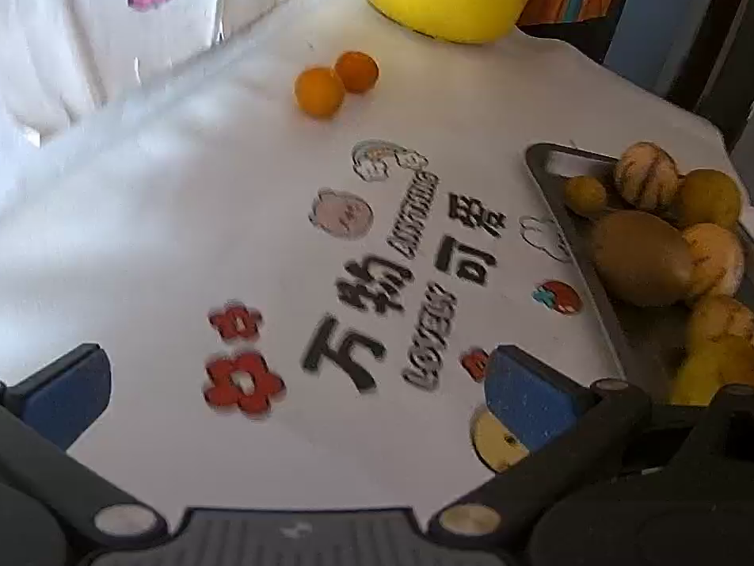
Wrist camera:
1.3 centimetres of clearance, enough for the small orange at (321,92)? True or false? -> false
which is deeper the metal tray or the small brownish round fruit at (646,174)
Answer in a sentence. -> From the camera's viewpoint, the farther of the metal tray and the small brownish round fruit at (646,174) is the small brownish round fruit.
